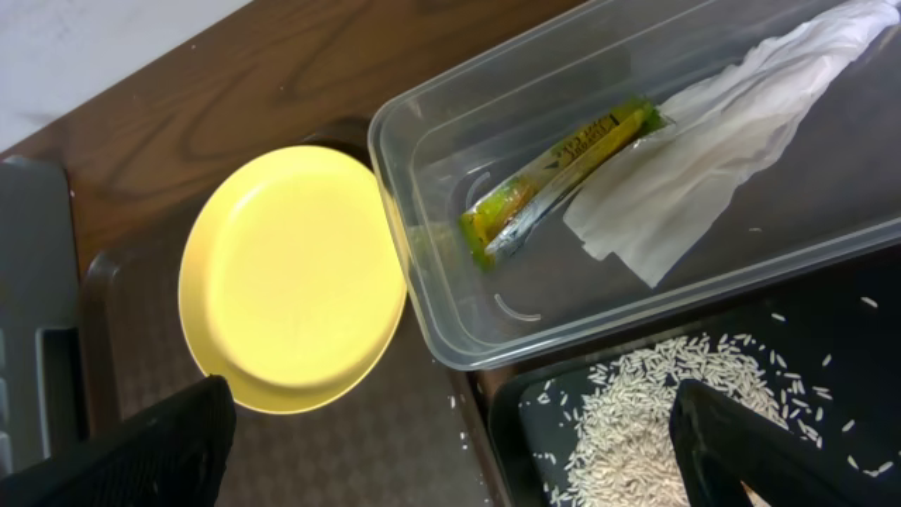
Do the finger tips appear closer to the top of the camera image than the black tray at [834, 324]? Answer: no
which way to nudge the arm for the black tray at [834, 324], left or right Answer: right
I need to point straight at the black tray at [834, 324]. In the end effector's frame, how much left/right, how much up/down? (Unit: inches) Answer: right by 7.8 / down by 2.4
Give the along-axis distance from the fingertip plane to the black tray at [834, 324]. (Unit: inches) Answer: 5.0
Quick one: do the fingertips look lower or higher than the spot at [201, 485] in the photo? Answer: higher
